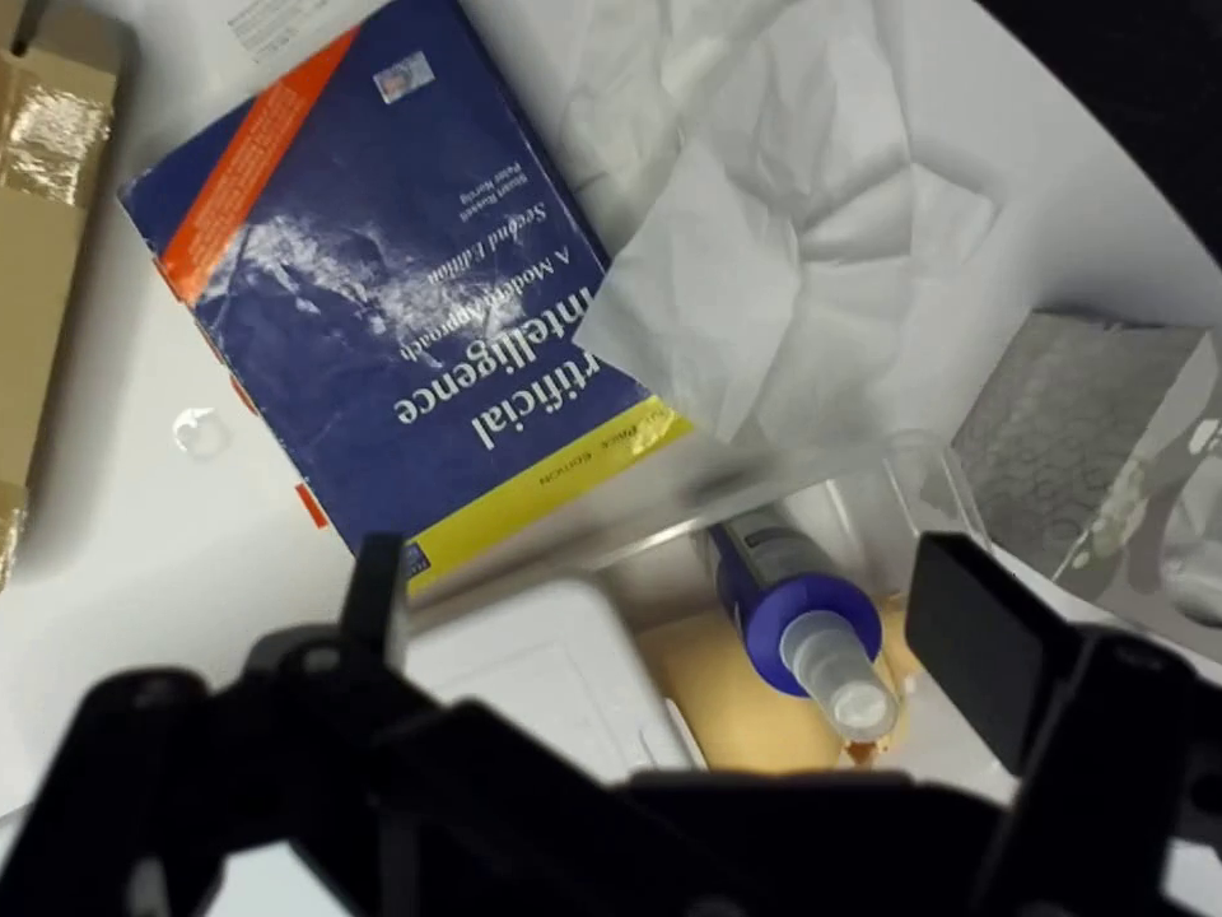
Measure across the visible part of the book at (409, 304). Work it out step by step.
Actual span: about 23.7 cm
Edge pixels: (276, 82), (538, 518)
Span in pixels = sqrt((538 - 276)^2 + (518 - 82)^2) = 509 px
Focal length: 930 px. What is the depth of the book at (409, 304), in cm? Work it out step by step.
Depth = focal length * actual span / span in pixels = 930 * 23.7 / 509 = 43.3 cm
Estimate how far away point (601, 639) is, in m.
0.371
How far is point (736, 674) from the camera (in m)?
0.444
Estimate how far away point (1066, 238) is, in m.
0.469
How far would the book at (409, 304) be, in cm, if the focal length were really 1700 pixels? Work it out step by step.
Depth = focal length * actual span / span in pixels = 1700 * 23.7 / 509 = 79.2 cm
